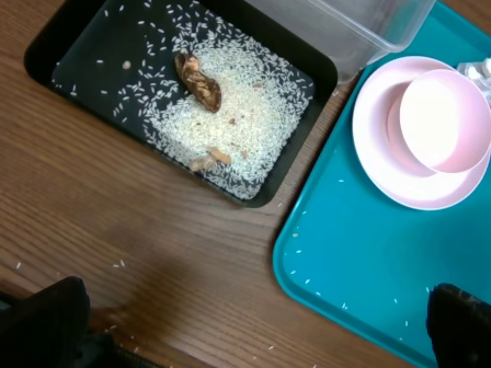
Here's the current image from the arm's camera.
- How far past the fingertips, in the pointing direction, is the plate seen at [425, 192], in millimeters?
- Around 296 mm
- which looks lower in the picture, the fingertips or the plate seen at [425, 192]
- The fingertips
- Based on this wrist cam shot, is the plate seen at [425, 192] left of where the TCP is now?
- Nope
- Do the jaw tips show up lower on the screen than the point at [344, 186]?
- Yep
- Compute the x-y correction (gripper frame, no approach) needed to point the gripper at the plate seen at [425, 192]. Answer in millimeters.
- Right by 196 mm; down by 134 mm
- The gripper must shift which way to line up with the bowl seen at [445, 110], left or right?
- Right
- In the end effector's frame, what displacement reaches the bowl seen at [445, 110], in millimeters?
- Right by 226 mm; down by 50 mm; forward by 351 mm
